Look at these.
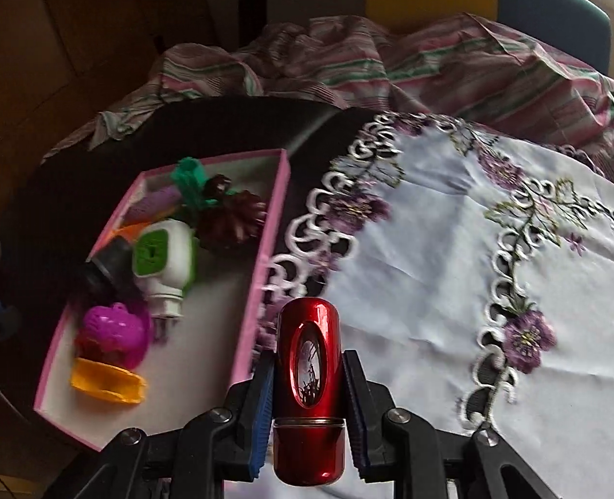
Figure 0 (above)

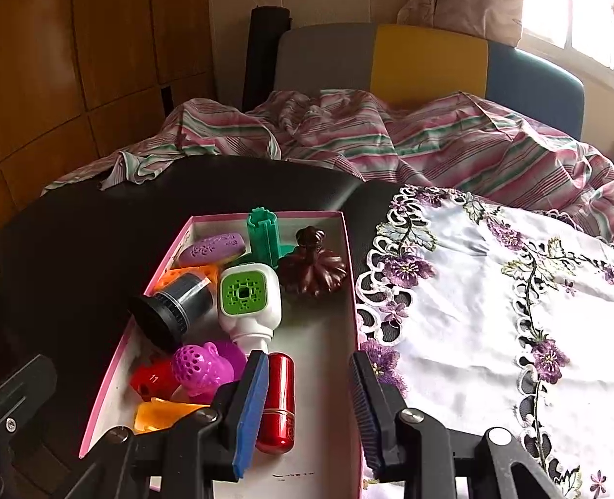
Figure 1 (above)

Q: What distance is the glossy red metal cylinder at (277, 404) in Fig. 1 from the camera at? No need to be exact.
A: about 159 mm
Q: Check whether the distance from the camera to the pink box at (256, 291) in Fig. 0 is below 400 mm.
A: yes
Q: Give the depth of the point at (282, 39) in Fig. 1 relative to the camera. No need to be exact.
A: about 954 mm
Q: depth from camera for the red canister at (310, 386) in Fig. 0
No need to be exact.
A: about 97 mm
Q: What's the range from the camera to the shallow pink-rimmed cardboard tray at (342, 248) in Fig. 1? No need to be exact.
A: about 309 mm
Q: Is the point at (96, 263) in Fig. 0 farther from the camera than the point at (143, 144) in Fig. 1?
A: no
